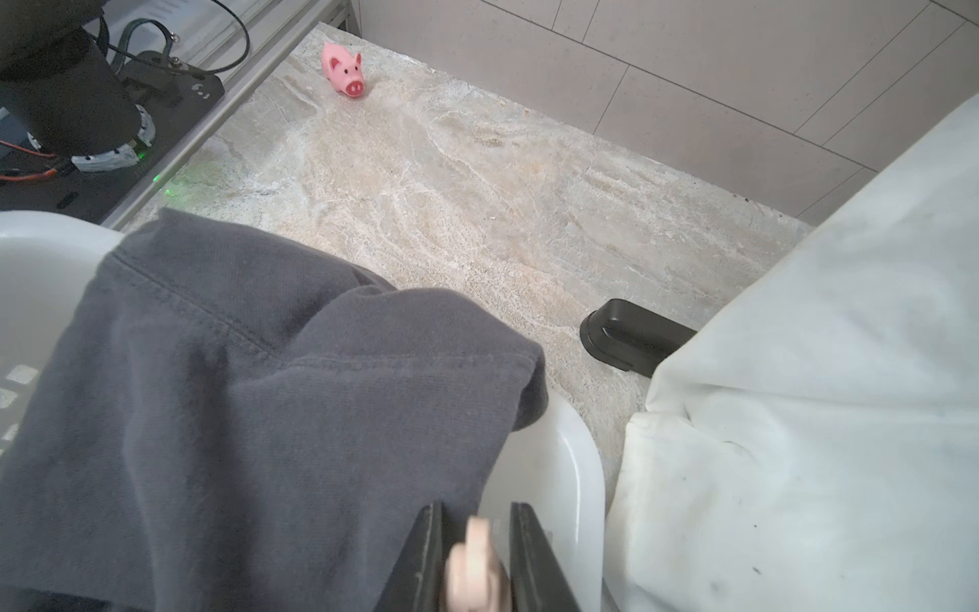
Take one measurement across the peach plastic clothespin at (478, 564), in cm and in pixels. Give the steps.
Actual size ≈ 1.1 cm
Opposite edges: (446, 564), (500, 564)
Size in pixels = 500 − 446 = 54 px
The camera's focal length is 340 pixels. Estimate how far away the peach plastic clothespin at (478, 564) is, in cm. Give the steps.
Depth = focal length × actual size ÷ size in pixels = 340 × 1.1 ÷ 54 = 6.9 cm
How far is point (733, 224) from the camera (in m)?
0.396
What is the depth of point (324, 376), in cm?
11.7
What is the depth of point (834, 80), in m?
0.364
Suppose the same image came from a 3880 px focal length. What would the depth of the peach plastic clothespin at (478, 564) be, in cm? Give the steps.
Depth = focal length × actual size ÷ size in pixels = 3880 × 1.1 ÷ 54 = 79.0 cm
